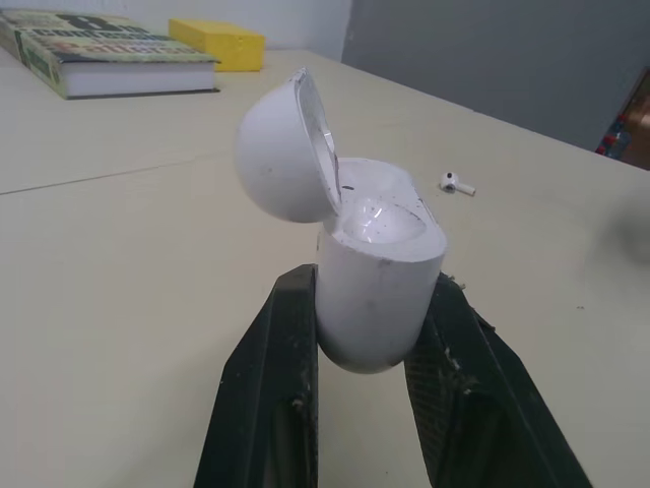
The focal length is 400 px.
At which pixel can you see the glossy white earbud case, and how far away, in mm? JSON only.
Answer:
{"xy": [378, 258], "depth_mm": 60}

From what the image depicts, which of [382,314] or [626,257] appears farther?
[626,257]

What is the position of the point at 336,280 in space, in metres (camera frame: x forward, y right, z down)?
(0.066, 0.002, 0.006)

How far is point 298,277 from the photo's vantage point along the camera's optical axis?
0.081m

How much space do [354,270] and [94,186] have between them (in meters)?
0.236

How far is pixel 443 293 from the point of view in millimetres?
75

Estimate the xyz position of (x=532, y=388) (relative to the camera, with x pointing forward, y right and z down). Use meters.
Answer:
(0.061, 0.032, 0.023)

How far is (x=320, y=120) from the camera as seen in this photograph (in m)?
0.075

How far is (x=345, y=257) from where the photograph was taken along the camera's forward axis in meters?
0.063

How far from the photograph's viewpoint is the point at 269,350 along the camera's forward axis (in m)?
0.063

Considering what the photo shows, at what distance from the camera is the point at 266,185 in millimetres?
62

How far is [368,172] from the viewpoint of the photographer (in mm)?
76

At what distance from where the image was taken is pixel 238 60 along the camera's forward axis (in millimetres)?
543

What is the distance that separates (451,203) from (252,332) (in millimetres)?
276

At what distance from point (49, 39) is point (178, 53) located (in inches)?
4.68

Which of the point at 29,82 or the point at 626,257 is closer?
the point at 626,257

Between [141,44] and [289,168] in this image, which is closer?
[289,168]

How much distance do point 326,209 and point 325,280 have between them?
12 mm
